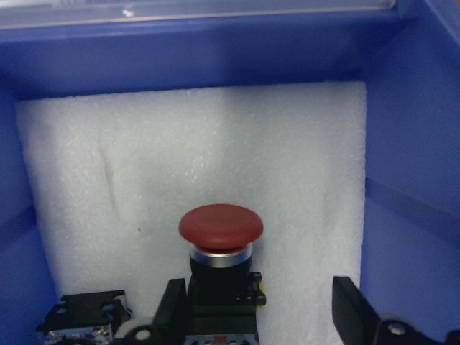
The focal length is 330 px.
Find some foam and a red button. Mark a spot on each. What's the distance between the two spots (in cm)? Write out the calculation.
Foam: at (120, 163), depth ≈ 16.7 cm
Red button: at (219, 226), depth ≈ 15.0 cm
Difference across the image ≈ 5.8 cm
Depth difference = 16.7 - 15.0 = 1.7 cm
Distance = sqrt(difference across the image^2 + depth difference^2) = sqrt(5.8^2 + 1.7^2) = 6.0 cm
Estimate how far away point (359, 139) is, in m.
0.178
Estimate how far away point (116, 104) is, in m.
0.161
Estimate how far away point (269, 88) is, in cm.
16.8
